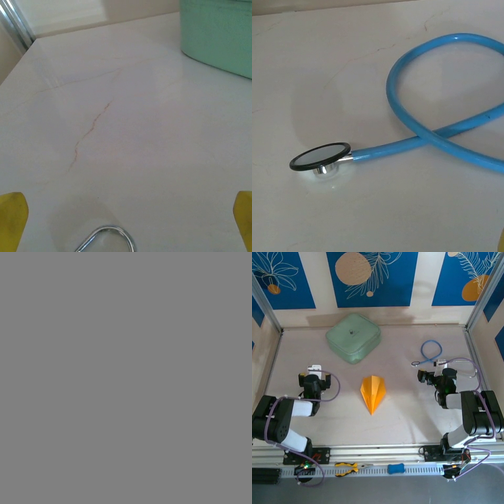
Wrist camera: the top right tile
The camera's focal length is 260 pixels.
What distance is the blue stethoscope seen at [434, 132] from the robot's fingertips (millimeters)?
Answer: 125 mm
